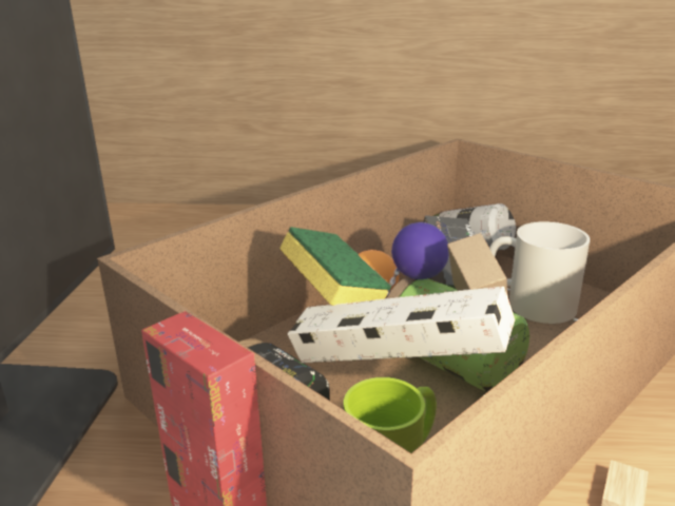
Query: What depth does the camera see the mug at 546,271 at, in m? Leave out the unit.
Result: 0.781
Query: Q: distance between the box at 206,413 and the spot at pixel 671,91, in m? Leave out the unit.
Result: 0.992
Query: Tell me how far it is between the mug at 546,271 and the ball at 420,251. Measure in m. Leave out the unit.
Result: 0.186
